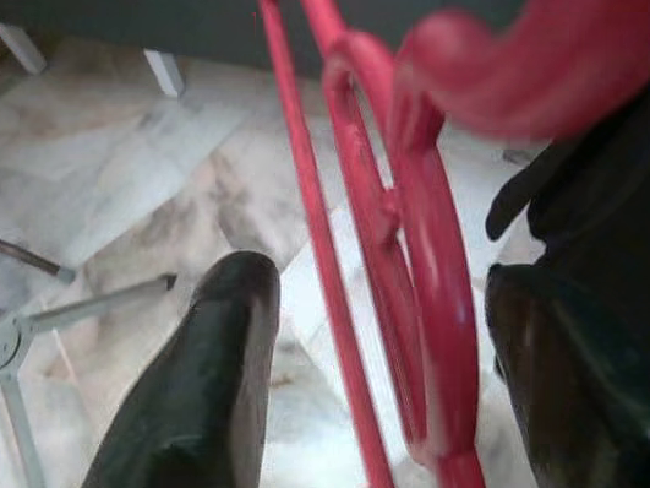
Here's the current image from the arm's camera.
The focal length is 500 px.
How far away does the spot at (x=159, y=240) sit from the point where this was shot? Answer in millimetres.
938 millimetres
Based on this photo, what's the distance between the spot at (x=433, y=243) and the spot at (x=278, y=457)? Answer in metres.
0.744 metres
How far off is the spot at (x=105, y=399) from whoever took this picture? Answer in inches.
31.9 inches
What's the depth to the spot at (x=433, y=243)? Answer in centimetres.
7.9 centimetres
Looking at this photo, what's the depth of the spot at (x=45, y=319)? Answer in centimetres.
63.3 centimetres
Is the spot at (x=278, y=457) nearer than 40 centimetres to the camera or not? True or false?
false
